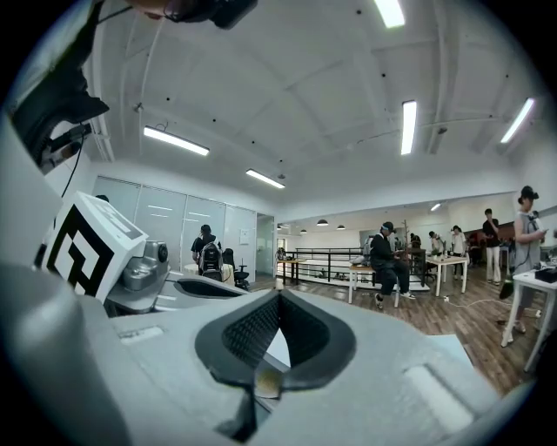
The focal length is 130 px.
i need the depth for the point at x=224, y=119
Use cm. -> Maybe 218.7 cm.
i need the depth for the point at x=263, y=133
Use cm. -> Maybe 264.0 cm.
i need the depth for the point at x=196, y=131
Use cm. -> Maybe 231.1 cm.
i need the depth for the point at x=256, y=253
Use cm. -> Maybe 460.6 cm.
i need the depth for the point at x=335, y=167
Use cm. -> Maybe 375.5 cm.
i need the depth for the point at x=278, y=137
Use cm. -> Maybe 274.2 cm.
